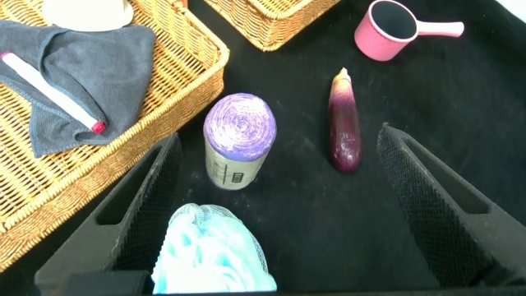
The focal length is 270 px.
- pos of the roll relative to cam, x right, y up, z forward, in inches
= (-0.6, 0.8, 9.0)
- Along the camera axes (x right, y up, z forward), how far is the smooth pink saucepan from the camera in each direction? Give signed values in inches.
= (8.6, 7.8, 17.2)
